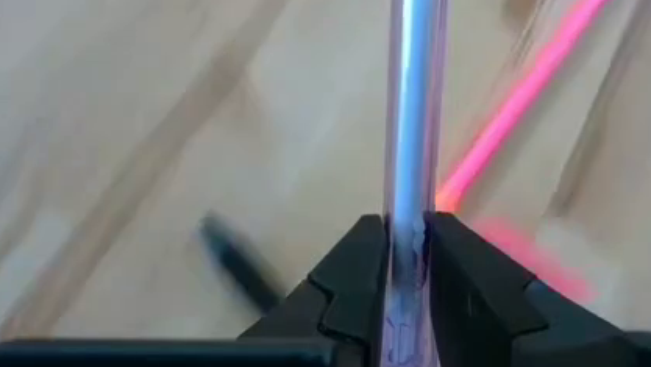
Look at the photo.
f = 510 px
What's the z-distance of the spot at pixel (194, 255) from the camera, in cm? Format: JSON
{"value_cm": 15.4}

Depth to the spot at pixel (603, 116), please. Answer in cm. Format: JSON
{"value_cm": 20.6}

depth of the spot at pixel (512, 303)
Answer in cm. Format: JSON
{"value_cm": 6.7}

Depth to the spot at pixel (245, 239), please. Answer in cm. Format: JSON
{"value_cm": 15.9}

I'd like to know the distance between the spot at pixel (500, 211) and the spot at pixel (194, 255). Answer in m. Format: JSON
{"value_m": 0.109}

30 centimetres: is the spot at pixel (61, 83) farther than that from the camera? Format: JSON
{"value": false}

